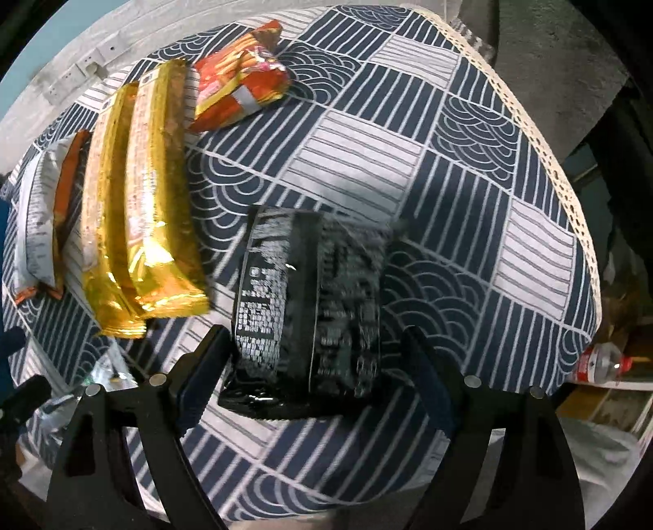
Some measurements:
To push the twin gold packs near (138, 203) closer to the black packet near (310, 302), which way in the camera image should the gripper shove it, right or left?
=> right
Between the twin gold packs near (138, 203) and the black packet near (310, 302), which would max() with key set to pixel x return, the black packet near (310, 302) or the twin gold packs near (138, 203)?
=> the black packet
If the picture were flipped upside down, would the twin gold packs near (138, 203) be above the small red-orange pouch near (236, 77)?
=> yes
